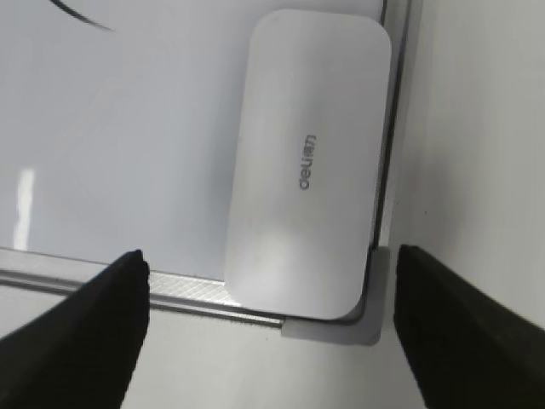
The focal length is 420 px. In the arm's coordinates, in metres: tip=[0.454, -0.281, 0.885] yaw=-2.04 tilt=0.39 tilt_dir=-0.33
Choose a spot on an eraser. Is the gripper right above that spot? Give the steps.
Eraser: pixel (306, 163)
Spot straight below the gripper: (276, 239)
Error right in the picture ≈ 0.014 m
Error up in the picture ≈ 0.035 m
Picture right, in the arm's axes = (cos(yaw), sin(yaw)) = (cos(-2.04), sin(-2.04)) = (-0.452, -0.892)
Picture up, in the arm's axes = (-sin(yaw), cos(yaw)) = (0.892, -0.452)
Move = error right × picture right + error up × picture up = 0.014 × (-0.452, -0.892) + 0.035 × (0.892, -0.452) = (0.025, -0.028) m
New position = tip + move = (0.454, -0.281) + (0.025, -0.028) = (0.479, -0.309) m
Length of the move = √(0.025² + (-0.028)²) = 0.038 m
Lined up (within 0.02 m)? 0.038 ≥ 0.02, so no
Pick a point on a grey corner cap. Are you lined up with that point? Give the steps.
Grey corner cap: pixel (375, 317)
Spot straight below the gripper: (276, 239)
Error right in the picture ≈ 0.047 m
Error up in the picture ≈ -0.039 m
Picture right, in the arm's axes = (cos(yaw), sin(yaw)) = (cos(-2.04), sin(-2.04)) = (-0.452, -0.892)
Picture up, in the arm's axes = (-sin(yaw), cos(yaw)) = (0.892, -0.452)
Move = error right × picture right + error up × picture up = 0.047 × (-0.452, -0.892) + (-0.039) × (0.892, -0.452) = (-0.056, -0.024) m
New position = tip + move = (0.454, -0.281) + (-0.056, -0.024) = (0.398, -0.305) m
Length of the move = √((-0.056)² + (-0.024)²) = 0.061 m
Lined up (within 0.02 m)? 0.061 ≥ 0.02, so no
